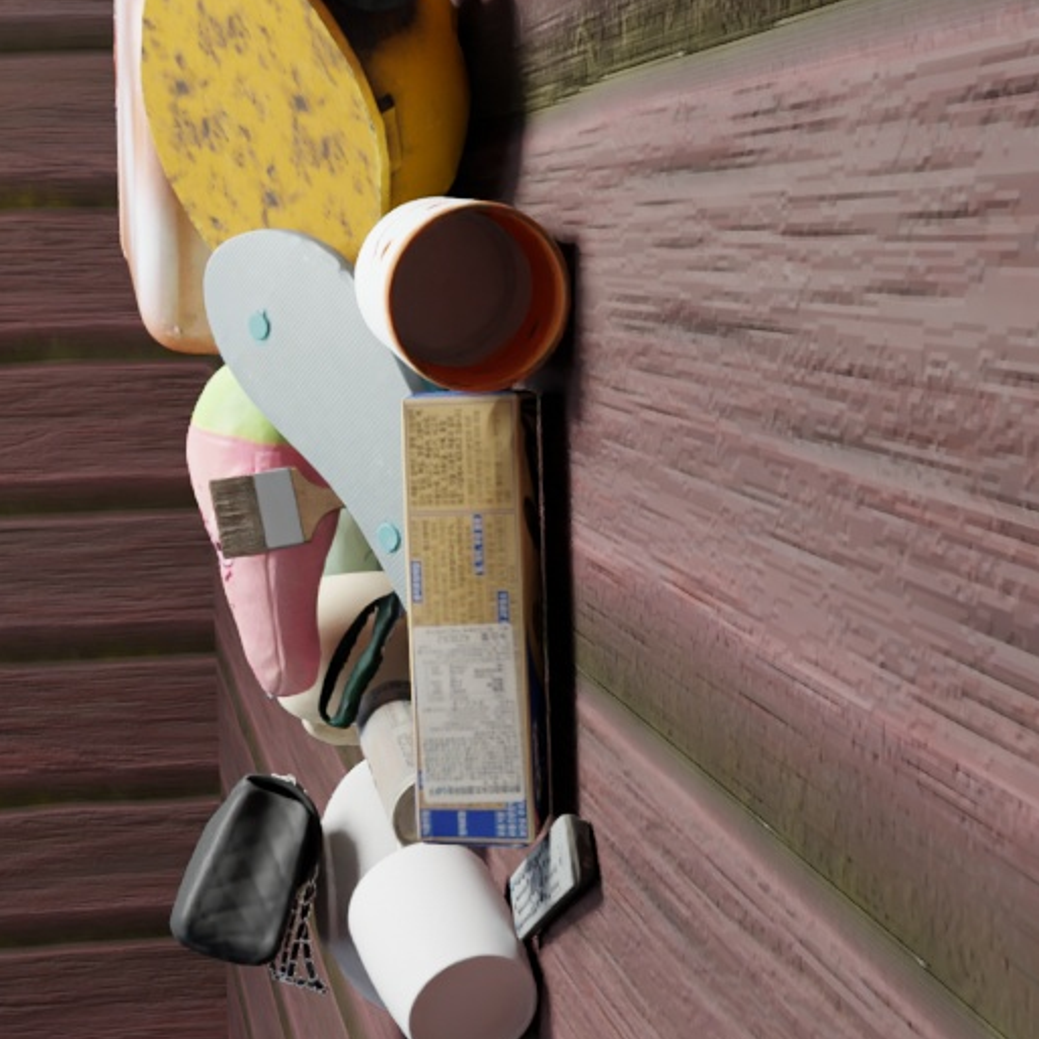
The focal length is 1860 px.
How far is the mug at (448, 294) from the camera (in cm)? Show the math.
Endpoints: (356, 294), (570, 294)
Physical size ≈ 9.7 cm
Apparent size = 570 − 356 = 214 px
Distance = focal length × physical size / apparent size = 1860 × 9.7 / 214 = 84.3 cm
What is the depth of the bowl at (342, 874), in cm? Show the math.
Endpoints: (361, 763), (351, 985)
Physical size ≈ 15.1 cm
Apparent size = √((361 − 351)² + (985 − 763)²) = 222 px
Distance = focal length × physical size / apparent size = 1860 × 15.1 / 222 = 126.5 cm
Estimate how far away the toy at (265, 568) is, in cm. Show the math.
Endpoints: (215, 370), (313, 688)
Physical size ≈ 19.9 cm
Apparent size = √((313 − 215)² + (688 − 370)²) = 333 px
Distance = focal length × physical size / apparent size = 1860 × 19.9 / 333 = 111.2 cm
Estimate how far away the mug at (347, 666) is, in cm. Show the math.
Endpoints: (345, 574), (345, 746)
Physical size ≈ 11.1 cm
Apparent size = 746 − 574 = 172 px
Distance = focal length × physical size / apparent size = 1860 × 11.1 / 172 = 120.0 cm
